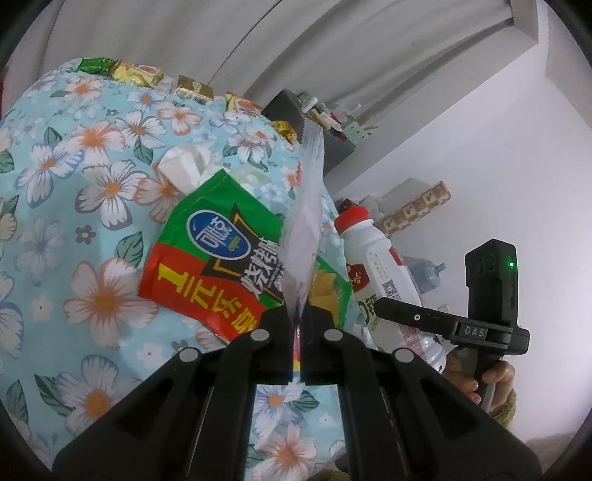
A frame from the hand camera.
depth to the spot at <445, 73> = 1046 millimeters
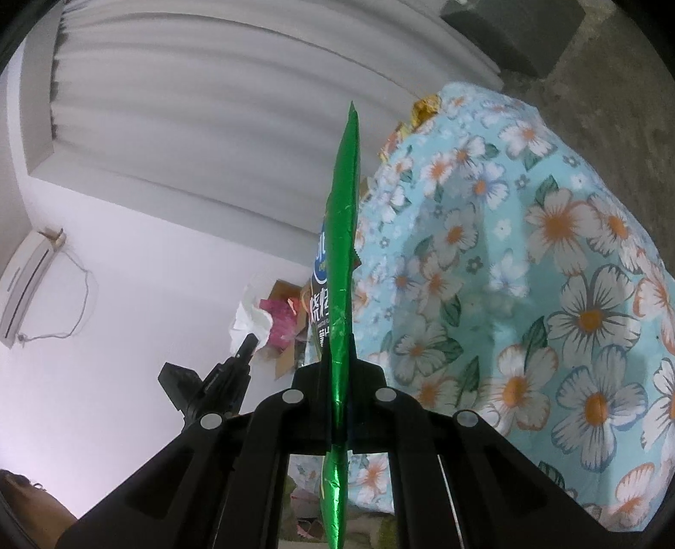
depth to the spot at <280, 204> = 1334 millimeters
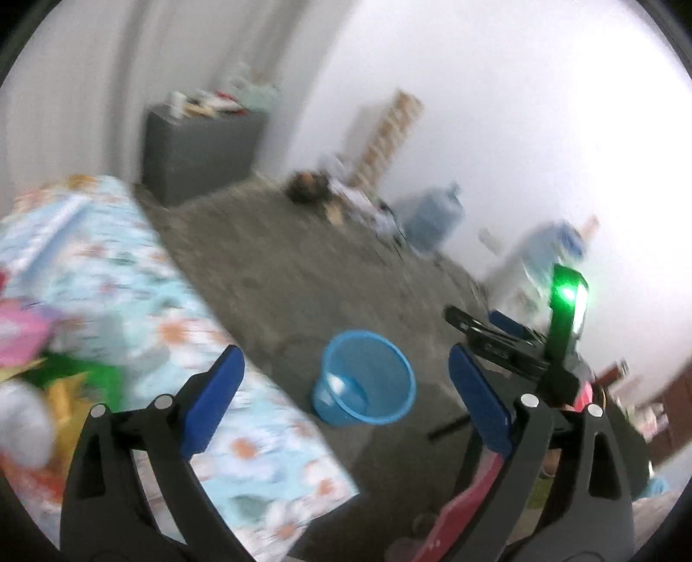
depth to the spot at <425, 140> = 1441 millimeters
